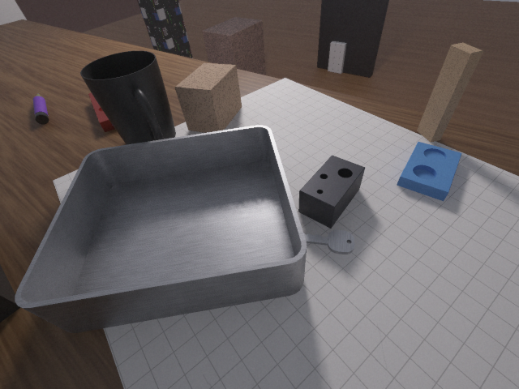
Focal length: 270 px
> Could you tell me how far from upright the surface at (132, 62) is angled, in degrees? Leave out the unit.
2
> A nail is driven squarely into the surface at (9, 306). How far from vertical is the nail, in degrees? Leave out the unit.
90
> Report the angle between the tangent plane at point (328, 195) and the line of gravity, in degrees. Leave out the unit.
90
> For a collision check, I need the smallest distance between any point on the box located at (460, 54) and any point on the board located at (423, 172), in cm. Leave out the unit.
2
